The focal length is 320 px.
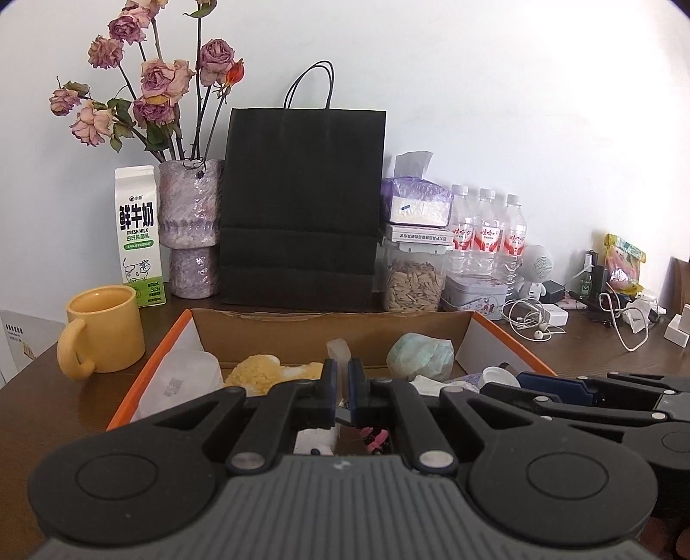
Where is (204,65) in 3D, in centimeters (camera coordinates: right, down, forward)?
(-19.2, -30.8, 33.8)

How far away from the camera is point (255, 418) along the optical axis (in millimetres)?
75

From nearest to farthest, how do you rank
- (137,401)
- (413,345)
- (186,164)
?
(137,401), (413,345), (186,164)

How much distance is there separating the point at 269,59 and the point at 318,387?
0.621 meters

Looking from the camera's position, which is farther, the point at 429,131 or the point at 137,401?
the point at 429,131

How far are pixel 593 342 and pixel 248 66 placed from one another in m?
0.820

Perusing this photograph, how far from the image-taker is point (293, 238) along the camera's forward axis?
1.627 feet

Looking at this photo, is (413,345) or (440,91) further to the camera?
(440,91)

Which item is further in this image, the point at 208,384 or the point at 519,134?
the point at 519,134

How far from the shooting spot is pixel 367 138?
448mm

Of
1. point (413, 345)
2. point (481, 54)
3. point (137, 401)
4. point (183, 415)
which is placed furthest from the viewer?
point (481, 54)

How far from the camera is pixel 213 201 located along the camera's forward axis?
0.486 metres

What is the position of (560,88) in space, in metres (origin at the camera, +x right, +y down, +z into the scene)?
(0.505, -0.461, 0.511)

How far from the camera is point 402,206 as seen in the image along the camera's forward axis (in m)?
0.461

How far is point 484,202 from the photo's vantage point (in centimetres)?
57.3

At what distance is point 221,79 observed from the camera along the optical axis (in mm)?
328

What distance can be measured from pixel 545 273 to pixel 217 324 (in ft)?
2.005

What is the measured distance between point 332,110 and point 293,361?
0.373 m

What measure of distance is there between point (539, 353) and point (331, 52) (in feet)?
2.080

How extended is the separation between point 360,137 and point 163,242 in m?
0.363

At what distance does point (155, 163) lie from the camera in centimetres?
53.0

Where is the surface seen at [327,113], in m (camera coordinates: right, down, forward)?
(-0.023, -0.271, 0.448)

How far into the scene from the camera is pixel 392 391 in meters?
0.096
